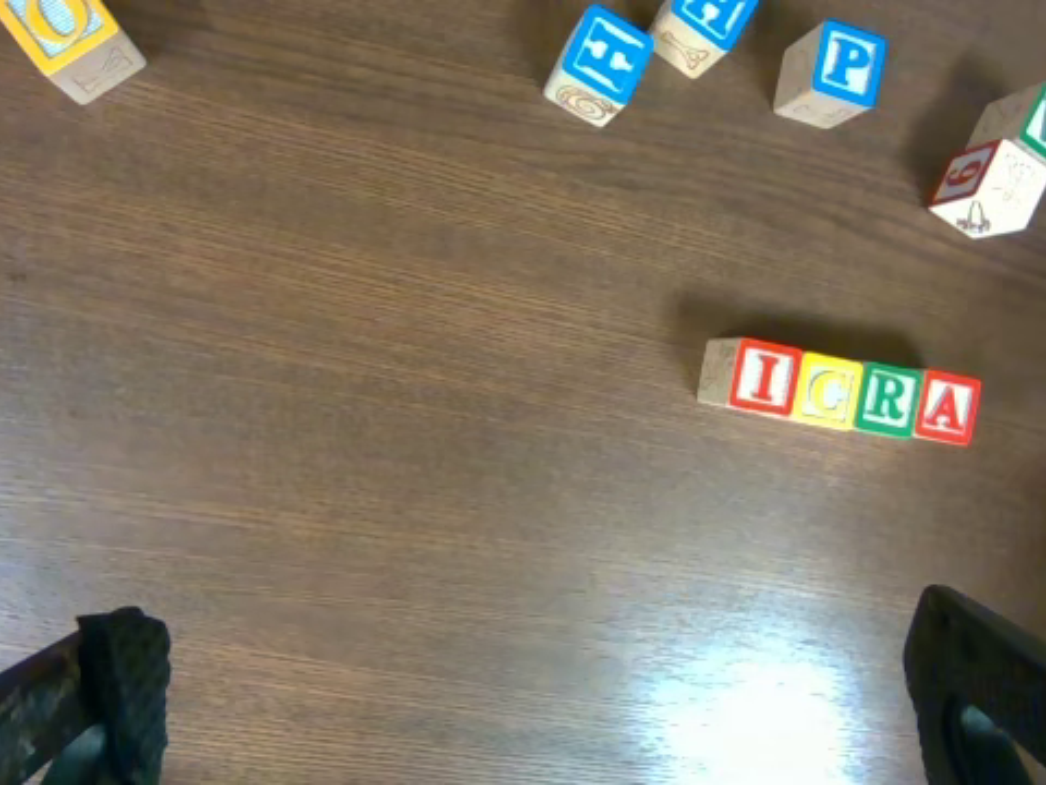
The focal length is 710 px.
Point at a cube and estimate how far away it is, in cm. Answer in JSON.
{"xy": [996, 177], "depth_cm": 31.3}
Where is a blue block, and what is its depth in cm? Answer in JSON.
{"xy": [850, 62], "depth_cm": 29.7}
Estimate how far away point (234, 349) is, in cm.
28.5
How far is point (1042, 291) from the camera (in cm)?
35.6
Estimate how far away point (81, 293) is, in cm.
27.4
